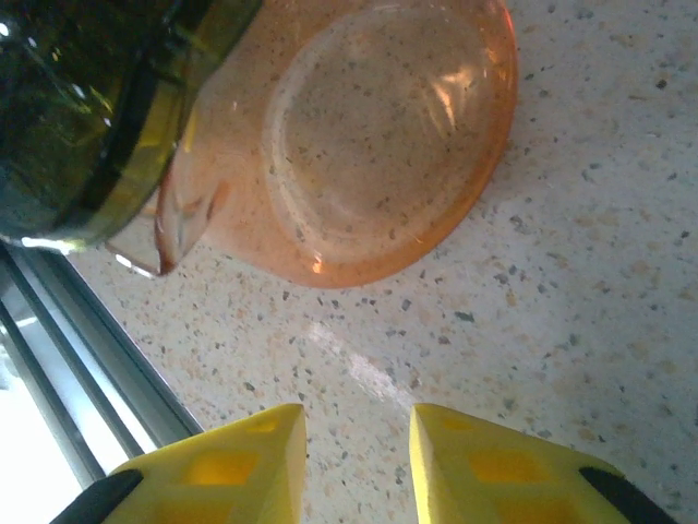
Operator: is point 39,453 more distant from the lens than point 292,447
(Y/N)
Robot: Y.
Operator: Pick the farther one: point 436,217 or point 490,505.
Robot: Point 436,217.
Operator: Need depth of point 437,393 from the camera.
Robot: Approximately 12.1 centimeters.
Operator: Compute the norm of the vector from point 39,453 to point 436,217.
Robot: Approximately 26.3 centimeters.
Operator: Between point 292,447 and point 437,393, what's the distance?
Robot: Approximately 5.5 centimeters.
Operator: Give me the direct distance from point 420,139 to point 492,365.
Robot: Approximately 6.9 centimeters.
